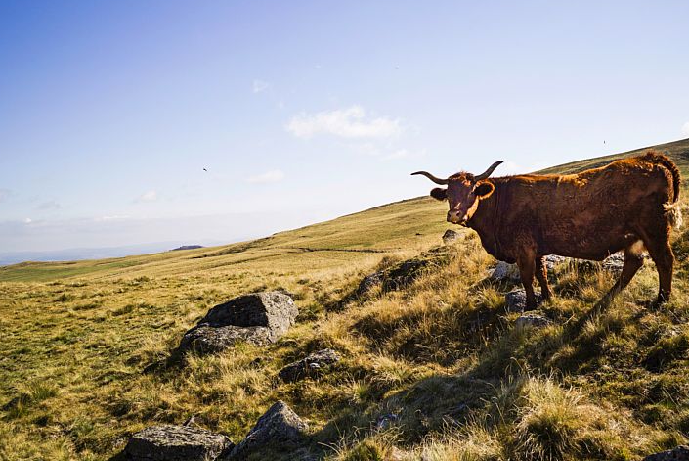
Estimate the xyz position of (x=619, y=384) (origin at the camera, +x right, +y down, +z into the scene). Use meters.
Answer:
(3.66, 2.04, 5.16)

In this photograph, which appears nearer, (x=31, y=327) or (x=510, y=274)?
(x=510, y=274)

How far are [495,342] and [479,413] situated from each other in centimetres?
214

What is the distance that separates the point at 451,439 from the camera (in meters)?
4.78

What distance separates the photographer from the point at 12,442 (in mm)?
9131

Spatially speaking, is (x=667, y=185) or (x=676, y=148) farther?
(x=676, y=148)

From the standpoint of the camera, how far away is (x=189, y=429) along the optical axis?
25.0 feet

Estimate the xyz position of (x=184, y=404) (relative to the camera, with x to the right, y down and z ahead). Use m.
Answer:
(-3.50, 3.83, 9.43)

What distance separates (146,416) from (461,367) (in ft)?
23.2

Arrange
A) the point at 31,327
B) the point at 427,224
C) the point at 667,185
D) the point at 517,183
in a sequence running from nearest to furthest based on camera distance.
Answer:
1. the point at 667,185
2. the point at 517,183
3. the point at 31,327
4. the point at 427,224

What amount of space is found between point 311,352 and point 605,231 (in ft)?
23.9

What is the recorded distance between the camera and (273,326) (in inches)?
492

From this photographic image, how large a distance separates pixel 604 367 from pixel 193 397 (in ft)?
27.4

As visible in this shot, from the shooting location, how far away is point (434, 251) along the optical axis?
55.1ft

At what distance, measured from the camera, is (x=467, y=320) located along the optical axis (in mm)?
8808

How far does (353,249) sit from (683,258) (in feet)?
123

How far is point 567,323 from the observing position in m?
6.87

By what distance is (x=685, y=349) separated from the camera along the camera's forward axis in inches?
208

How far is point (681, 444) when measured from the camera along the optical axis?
3.66 meters

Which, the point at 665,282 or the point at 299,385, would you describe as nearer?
the point at 665,282

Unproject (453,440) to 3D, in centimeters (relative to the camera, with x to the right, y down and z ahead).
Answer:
(131, 248, 480)

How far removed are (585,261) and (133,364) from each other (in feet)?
43.2

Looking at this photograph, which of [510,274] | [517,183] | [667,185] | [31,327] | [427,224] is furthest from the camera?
[427,224]
